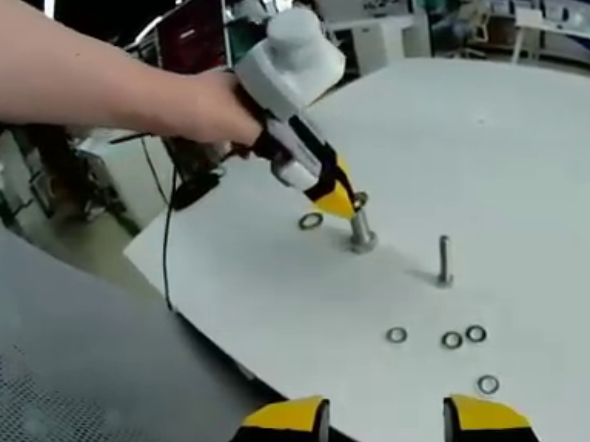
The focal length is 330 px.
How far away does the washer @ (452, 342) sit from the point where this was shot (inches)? 9.7 inches
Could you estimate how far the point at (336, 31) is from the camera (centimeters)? 346.7 centimeters
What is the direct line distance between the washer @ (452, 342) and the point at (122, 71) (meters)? 0.353 meters
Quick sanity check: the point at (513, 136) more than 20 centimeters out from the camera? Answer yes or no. yes
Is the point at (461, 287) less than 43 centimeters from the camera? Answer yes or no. yes
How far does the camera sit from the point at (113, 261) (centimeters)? 210.3 centimeters
